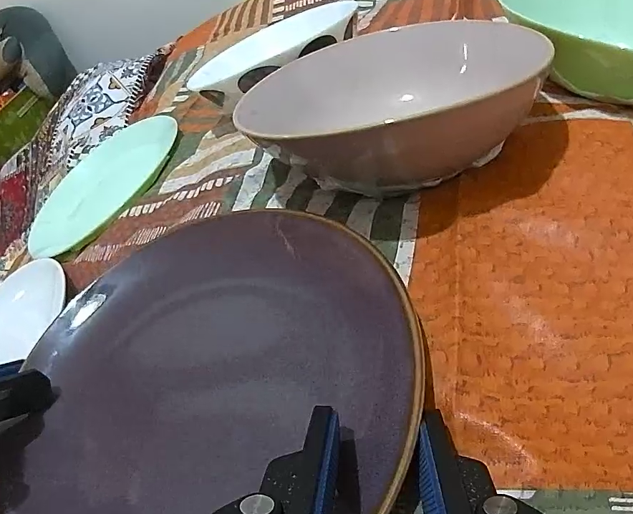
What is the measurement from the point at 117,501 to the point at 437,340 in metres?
0.13

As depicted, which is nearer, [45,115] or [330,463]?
[330,463]

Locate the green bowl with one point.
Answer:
(609,39)

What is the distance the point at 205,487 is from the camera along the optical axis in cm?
12.8

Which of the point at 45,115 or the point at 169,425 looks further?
the point at 45,115

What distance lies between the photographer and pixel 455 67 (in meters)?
0.23

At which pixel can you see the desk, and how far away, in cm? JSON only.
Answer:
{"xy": [598, 308], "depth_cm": 12.4}

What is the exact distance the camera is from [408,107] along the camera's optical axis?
24.5 centimetres

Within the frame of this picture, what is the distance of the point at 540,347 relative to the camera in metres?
0.12

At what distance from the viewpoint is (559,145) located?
0.597 feet

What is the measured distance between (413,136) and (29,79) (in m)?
1.75

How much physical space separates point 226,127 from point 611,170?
0.914 ft

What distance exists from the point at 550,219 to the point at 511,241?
0.02 meters

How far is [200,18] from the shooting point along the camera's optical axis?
4.559 ft

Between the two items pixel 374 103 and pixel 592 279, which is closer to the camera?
pixel 592 279

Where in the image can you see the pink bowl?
(394, 107)

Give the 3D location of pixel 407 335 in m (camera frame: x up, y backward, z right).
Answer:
(-0.023, -0.127, 0.027)

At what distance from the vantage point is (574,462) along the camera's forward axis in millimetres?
98

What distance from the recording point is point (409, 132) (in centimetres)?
14.6

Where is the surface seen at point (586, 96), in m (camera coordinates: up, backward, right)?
(0.097, -0.206, 0.147)
